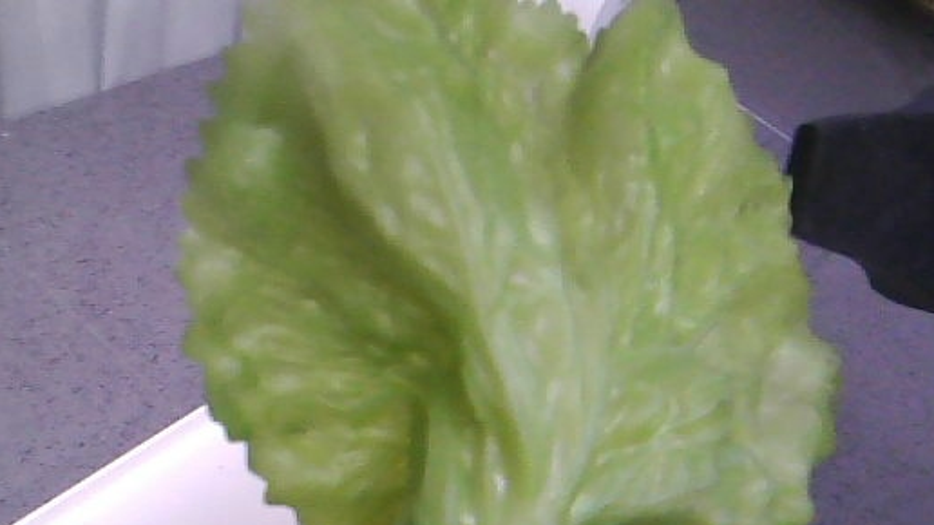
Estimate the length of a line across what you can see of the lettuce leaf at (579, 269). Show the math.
Real size ~ 8.2 cm
Opposite edges: (221, 421), (785, 183)
Size in pixels = sqrt((785 - 221)**2 + (421 - 183)**2) = 612 px
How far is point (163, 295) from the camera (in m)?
0.554
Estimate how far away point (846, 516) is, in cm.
61.2
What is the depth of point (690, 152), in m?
0.114
